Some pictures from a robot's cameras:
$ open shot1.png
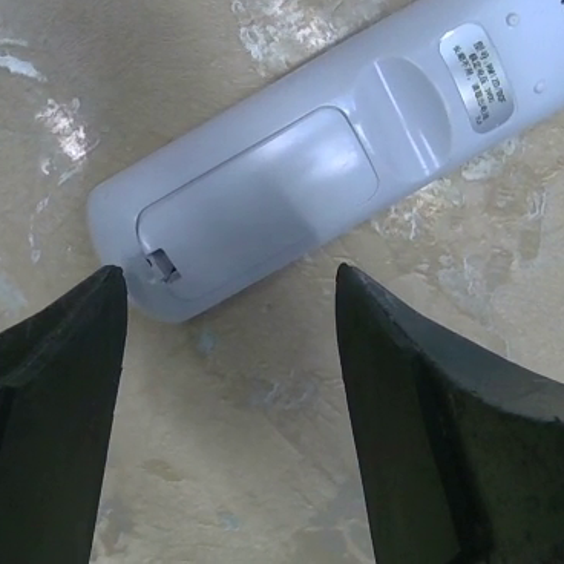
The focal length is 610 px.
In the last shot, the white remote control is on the right.
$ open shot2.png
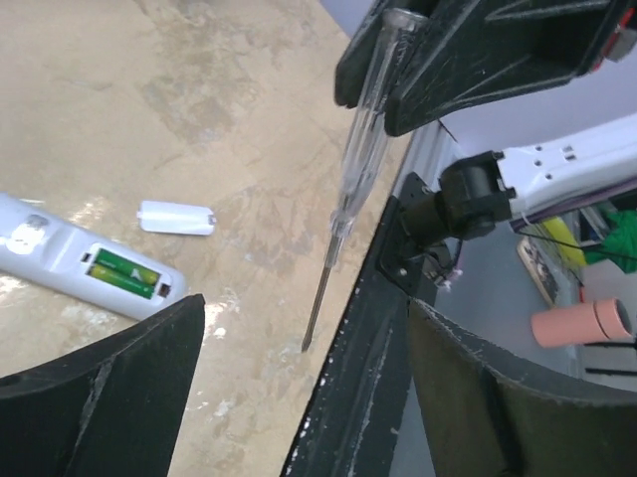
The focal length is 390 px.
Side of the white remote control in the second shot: left.
